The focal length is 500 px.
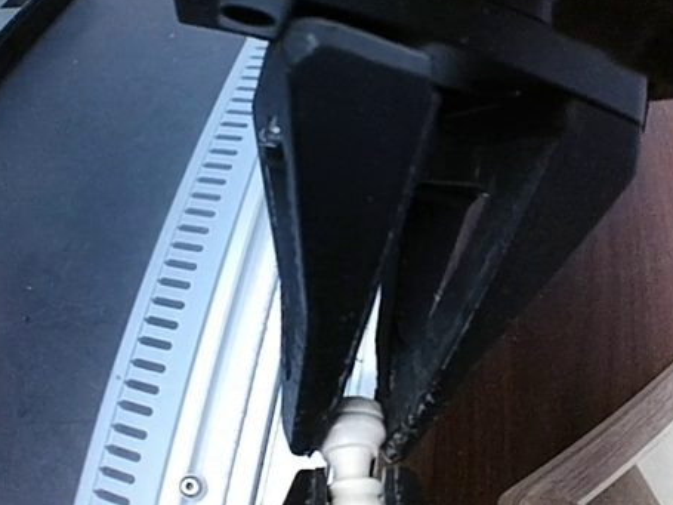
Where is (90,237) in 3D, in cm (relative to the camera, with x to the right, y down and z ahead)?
(-13.9, -0.7, 26.1)

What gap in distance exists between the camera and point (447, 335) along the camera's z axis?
0.287ft

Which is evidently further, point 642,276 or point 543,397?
point 642,276

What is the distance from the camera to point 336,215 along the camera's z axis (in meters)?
0.069

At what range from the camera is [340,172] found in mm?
66

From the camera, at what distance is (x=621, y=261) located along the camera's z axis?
0.837 feet

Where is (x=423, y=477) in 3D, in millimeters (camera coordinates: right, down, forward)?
(38, 99, 205)

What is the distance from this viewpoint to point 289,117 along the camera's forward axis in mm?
62

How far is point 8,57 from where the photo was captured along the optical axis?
12.99 inches

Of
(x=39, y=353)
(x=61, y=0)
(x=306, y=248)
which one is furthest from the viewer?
(x=61, y=0)

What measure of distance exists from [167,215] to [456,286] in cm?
21.5

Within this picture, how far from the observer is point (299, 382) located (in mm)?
85

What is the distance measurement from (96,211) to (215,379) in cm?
12.6

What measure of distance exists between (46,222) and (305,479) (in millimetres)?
251

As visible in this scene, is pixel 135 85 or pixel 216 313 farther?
pixel 135 85

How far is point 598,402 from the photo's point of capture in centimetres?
21.7

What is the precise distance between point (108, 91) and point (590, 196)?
0.335 metres

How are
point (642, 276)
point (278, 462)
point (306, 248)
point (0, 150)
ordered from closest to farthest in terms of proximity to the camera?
point (306, 248)
point (278, 462)
point (642, 276)
point (0, 150)

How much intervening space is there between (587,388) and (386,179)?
0.681 feet

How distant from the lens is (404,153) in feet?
0.217

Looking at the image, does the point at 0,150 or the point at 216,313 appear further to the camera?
the point at 0,150

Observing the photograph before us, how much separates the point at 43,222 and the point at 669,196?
394 mm

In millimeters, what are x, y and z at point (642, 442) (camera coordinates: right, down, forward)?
(134, 85, 183)
